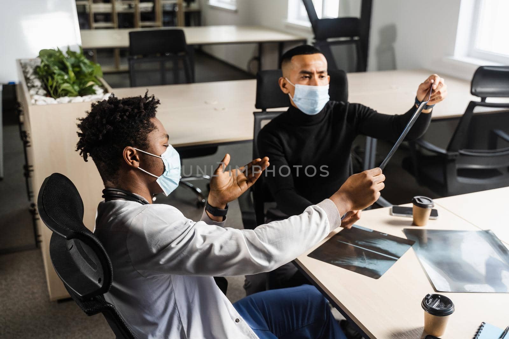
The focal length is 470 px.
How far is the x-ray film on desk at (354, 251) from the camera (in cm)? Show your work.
Edges: (308, 255), (413, 242)
Actual span: about 32.0 cm
Span in the image = sqrt((413 - 308)^2 + (255 - 242)^2) = 106 px
Distance from the camera = focal length * actual span / span in the image = 470 * 32.0 / 106 = 141.9 cm
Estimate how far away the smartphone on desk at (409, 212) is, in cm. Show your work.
Edges: (390, 210), (438, 214)
Actual span: about 16.9 cm
Span in the image = sqrt((438 - 390)^2 + (214 - 210)^2) = 48 px
Distance from the camera = focal length * actual span / span in the image = 470 * 16.9 / 48 = 165.5 cm
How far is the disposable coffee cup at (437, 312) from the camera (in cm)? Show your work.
Edges: (437, 293), (437, 336)
Actual span: about 9.7 cm
Span in the image = 336 - 293 = 43 px
Distance from the camera = focal length * actual span / span in the image = 470 * 9.7 / 43 = 106.0 cm
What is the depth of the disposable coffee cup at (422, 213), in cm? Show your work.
Edges: (422, 196), (422, 226)
Actual span: about 10.1 cm
Span in the image = 226 - 196 = 30 px
Distance from the camera = focal length * actual span / span in the image = 470 * 10.1 / 30 = 158.2 cm
